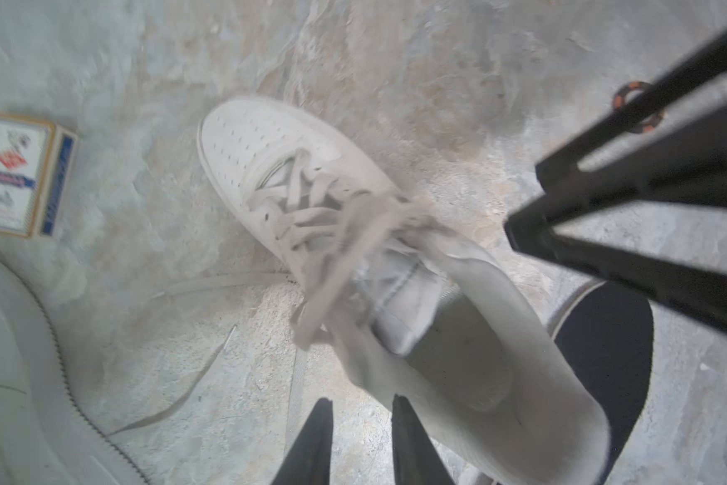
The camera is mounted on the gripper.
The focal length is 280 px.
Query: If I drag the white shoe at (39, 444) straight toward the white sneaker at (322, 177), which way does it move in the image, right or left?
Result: right
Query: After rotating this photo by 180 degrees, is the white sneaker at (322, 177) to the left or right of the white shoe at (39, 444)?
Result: left
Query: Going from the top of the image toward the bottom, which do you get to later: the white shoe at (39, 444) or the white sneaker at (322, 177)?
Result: the white shoe
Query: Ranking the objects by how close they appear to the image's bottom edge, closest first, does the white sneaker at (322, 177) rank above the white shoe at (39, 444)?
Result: no
